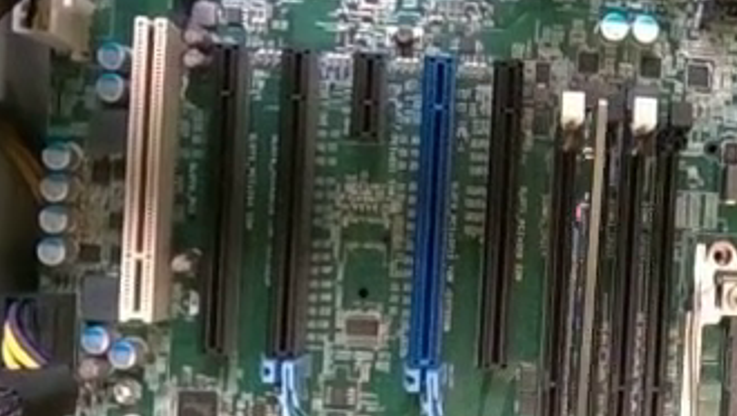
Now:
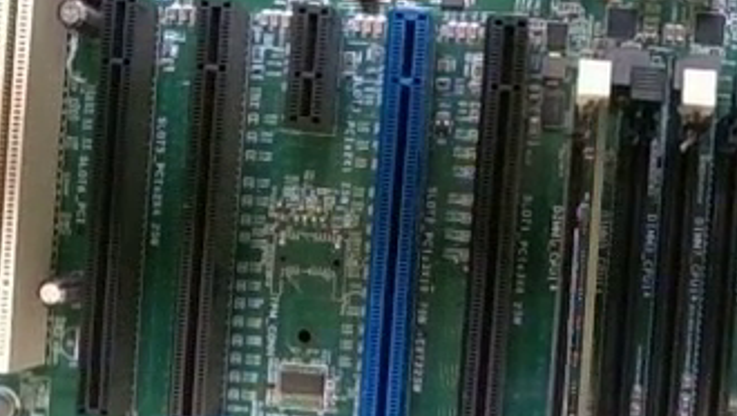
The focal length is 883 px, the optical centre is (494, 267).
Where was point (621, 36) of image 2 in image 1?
[589, 72]
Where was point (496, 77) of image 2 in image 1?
[503, 103]
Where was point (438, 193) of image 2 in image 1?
[459, 186]
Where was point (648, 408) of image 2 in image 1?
[613, 337]
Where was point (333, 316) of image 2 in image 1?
[384, 277]
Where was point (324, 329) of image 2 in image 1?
[378, 287]
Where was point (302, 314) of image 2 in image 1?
[361, 277]
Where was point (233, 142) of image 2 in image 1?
[309, 151]
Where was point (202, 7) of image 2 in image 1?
[287, 54]
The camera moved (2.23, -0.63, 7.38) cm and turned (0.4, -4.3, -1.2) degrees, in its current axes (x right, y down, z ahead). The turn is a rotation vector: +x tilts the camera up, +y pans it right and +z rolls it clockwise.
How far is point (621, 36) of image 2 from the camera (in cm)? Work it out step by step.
Same point in image 1: (589, 72)
Lens distortion: small
With the camera's turn undone = (589, 72) rotated by (-0.4, 4.3, 1.2) degrees = (661, 79)
Shift in y = 79 - 36 = 43 px
Pixels from centre = 79 - 267 = -188 px
Depth = (focal length × move down - pixels from centre × move ahead) / shift = (883 × (-0.63) - (-188) × 7.38) / 43 = (-556.29 - (-1387.44)) / 43 = 831.15 / 43 = 19.3 cm
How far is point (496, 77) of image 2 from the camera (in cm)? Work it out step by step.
Same point in image 1: (503, 103)
Lens distortion: small
With the camera's turn undone = (503, 103) rotated by (-0.4, 4.3, 1.2) degrees = (573, 110)
Shift in x = 573 - 496 = 77 px
Pixels from centre = 573 - 494 = 79 px
Depth = (focal length × move right - pixels from centre × move ahead) / shift = (883 × 2.23 - 79 × 7.38) / 77 = (1969.09 - 583.02) / 77 = 1386.07 / 77 = 18.0 cm
